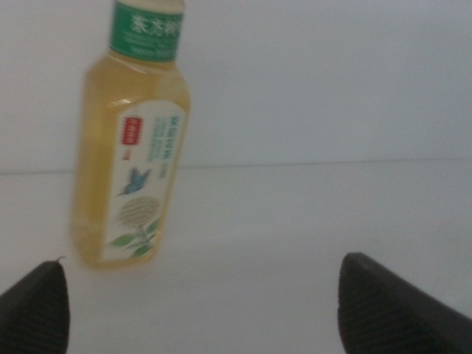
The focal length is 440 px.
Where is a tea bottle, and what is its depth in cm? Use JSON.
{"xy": [132, 147], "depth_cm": 26.2}
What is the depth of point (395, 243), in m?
0.442
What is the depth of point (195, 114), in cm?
43.9
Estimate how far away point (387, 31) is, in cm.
47.0
